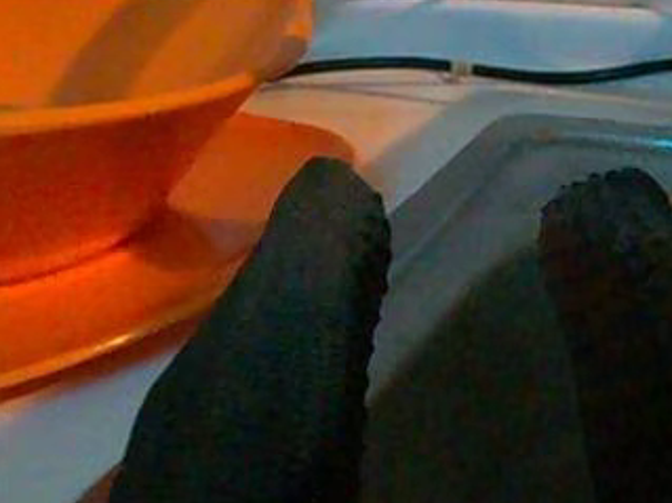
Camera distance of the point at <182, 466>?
about 6.3 cm

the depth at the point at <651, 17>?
about 35.0 cm

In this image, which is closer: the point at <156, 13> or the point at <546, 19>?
the point at <156, 13>

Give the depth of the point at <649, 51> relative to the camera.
about 35.1 cm

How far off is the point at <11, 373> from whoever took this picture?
about 18.7 cm

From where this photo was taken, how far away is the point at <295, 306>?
about 7.3 cm

